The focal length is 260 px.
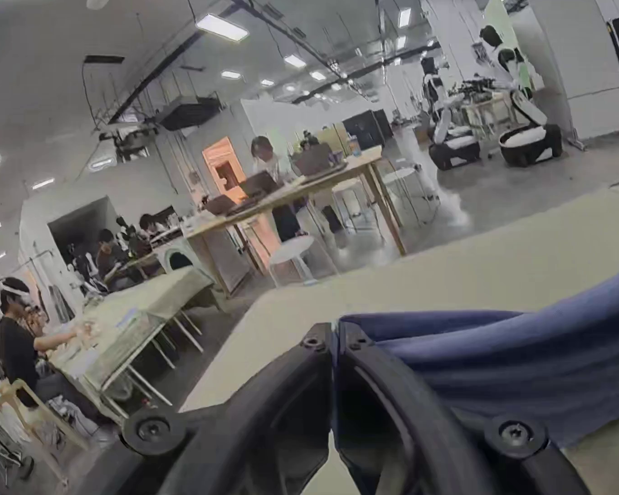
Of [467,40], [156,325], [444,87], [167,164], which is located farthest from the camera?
[167,164]

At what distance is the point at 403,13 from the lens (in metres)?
4.193

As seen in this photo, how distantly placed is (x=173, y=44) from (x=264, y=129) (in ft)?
11.443

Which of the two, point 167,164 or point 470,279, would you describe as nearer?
point 470,279

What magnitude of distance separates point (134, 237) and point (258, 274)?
4.958 feet

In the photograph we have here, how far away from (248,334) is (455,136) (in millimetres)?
3669

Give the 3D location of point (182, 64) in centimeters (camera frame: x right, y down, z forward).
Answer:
(-382.3, -508.5, 561.0)

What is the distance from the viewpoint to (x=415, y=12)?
4.343 m

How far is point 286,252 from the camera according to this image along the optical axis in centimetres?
155.4

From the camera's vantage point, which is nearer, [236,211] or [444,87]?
[236,211]

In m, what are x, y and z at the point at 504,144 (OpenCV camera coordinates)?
(2.071, -1.057, 2.071)

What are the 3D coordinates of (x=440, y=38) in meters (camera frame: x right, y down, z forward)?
(2.705, -4.371, 3.733)

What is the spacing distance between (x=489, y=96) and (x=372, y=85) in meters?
5.259

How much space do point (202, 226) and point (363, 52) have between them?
7589mm

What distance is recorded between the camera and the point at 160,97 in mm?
5940

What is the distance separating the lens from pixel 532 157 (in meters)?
1.838

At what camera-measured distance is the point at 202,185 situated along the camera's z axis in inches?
292.03

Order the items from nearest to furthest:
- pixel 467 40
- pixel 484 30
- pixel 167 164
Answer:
pixel 484 30
pixel 467 40
pixel 167 164

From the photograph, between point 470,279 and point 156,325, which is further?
point 156,325

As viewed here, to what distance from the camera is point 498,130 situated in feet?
8.763

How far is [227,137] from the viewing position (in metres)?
6.624

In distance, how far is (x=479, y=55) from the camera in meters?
3.265

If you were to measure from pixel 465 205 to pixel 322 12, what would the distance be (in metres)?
7.309
